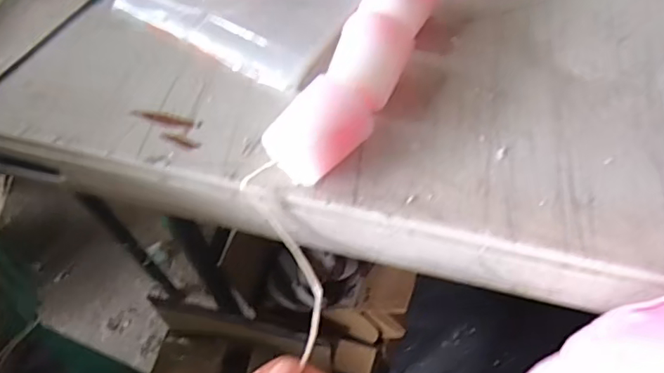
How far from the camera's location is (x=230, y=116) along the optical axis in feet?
0.946

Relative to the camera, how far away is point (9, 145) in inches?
11.59

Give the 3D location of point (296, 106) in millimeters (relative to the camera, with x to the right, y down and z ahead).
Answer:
(-16, -37, 252)

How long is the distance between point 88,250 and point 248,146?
0.865 meters

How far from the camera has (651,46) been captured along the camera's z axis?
1.018ft

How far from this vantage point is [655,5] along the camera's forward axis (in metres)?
0.327

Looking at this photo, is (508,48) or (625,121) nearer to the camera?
(625,121)

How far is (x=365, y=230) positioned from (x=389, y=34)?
0.101 metres

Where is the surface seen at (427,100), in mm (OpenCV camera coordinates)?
(52, -46, 292)

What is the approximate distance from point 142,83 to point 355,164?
0.426 ft

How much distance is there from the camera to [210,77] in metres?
0.300

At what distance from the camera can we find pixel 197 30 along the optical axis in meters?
0.314

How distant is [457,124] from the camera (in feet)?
0.935

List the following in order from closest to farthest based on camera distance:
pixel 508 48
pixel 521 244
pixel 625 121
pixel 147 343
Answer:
pixel 521 244
pixel 625 121
pixel 508 48
pixel 147 343

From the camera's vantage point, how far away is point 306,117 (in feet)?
0.821

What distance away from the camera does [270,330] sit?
0.656 metres

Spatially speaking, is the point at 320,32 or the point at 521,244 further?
the point at 320,32

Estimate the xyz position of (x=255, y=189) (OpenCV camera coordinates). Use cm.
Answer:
(-3.9, 0.1, 27.1)

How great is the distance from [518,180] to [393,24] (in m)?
0.101

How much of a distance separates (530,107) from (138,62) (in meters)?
0.221

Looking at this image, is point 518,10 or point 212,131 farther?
point 518,10

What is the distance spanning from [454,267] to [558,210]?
0.058 metres

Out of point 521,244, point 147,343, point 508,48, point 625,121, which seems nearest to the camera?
point 521,244
